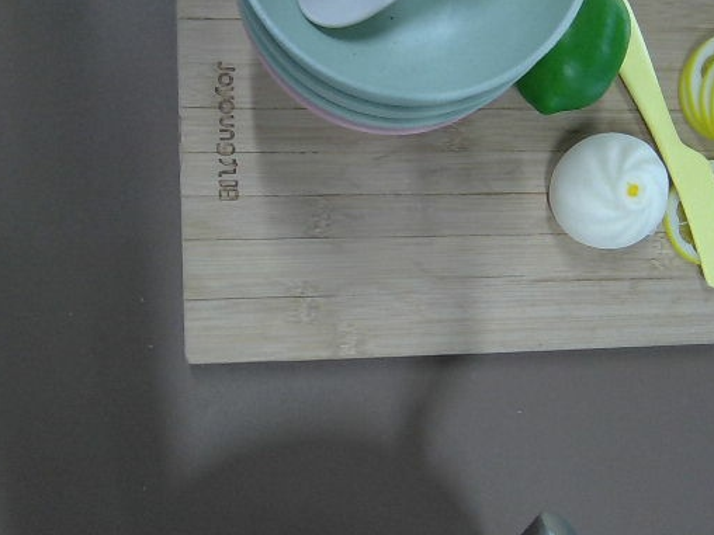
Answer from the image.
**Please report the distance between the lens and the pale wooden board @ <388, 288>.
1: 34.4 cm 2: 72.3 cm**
1

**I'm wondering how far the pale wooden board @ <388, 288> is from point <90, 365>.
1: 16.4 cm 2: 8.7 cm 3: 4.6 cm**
1

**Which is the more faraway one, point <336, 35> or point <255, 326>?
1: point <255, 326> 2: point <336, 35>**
1

